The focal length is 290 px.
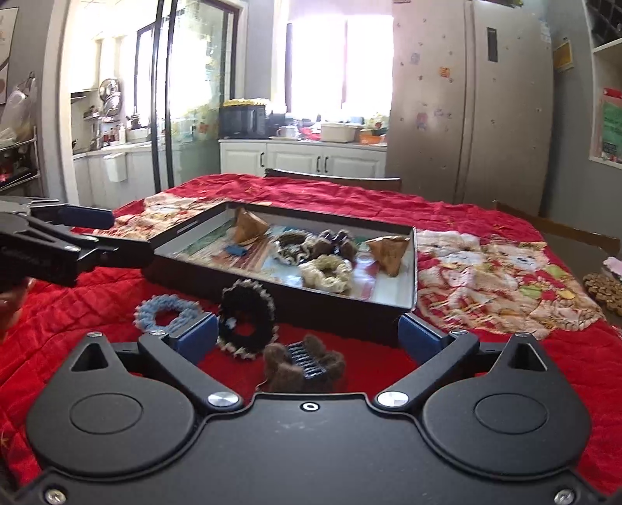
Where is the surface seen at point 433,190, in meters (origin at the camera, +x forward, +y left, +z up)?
(1.405, -0.647, 0.285)

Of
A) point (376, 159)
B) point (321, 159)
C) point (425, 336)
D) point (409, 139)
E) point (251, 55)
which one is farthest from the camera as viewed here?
point (251, 55)

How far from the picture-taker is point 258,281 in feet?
0.852

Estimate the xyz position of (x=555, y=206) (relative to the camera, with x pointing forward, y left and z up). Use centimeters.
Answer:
(108.4, -127.1, 20.0)

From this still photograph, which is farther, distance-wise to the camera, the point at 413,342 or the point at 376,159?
the point at 376,159

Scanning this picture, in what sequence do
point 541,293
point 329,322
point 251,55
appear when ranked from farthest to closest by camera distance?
point 251,55 → point 541,293 → point 329,322

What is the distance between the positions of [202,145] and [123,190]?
125.8cm

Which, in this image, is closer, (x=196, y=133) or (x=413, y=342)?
(x=413, y=342)

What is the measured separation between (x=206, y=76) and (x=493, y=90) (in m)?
2.141

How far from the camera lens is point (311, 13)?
6.358ft

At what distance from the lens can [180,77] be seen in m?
1.801

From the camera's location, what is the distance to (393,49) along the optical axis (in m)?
1.197

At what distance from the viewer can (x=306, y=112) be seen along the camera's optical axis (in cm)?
229.8

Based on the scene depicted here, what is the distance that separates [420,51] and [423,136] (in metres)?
0.460

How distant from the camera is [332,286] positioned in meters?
0.291

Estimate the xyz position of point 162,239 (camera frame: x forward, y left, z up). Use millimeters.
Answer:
(356, 199, 7)

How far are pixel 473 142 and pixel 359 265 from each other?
4.213 ft

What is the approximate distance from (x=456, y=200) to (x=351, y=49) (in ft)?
5.129

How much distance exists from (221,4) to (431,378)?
2860mm

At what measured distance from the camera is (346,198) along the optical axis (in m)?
0.636

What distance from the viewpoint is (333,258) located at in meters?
0.344

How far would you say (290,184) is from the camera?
2.502 ft

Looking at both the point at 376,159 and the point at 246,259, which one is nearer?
the point at 246,259
